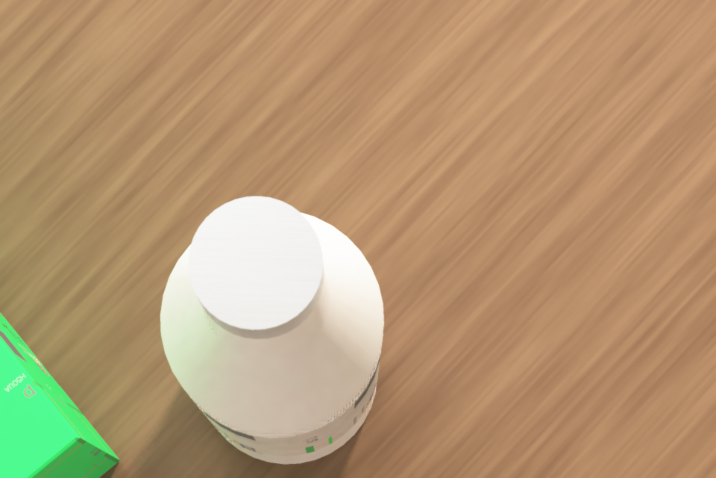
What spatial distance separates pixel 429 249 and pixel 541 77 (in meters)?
0.072

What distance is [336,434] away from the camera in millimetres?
605

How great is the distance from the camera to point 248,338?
46.2 centimetres

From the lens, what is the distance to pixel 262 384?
504 millimetres

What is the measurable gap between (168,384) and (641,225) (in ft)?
0.554

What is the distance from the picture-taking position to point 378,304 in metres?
0.532

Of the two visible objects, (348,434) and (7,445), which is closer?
(7,445)

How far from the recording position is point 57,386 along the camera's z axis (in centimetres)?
65.2

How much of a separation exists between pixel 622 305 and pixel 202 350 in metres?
0.213

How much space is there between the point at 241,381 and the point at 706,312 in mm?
225

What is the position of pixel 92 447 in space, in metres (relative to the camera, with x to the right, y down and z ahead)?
(-0.080, 0.062, 0.597)

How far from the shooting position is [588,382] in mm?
670

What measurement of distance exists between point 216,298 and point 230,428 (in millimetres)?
118

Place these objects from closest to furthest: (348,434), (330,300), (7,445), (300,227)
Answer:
(300,227) < (330,300) < (7,445) < (348,434)

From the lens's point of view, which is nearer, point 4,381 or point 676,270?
point 4,381

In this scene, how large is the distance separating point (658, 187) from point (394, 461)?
5.12 inches

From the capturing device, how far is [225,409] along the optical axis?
1.717 ft

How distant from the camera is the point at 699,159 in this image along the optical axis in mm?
684

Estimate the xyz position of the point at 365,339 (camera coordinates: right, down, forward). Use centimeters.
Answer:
(0.2, 2.6, 52.2)

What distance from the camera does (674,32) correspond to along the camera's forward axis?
0.692 metres

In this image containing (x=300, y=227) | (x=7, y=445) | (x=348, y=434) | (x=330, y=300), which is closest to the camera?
(x=300, y=227)

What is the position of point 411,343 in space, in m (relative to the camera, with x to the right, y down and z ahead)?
(0.018, 0.035, 0.672)
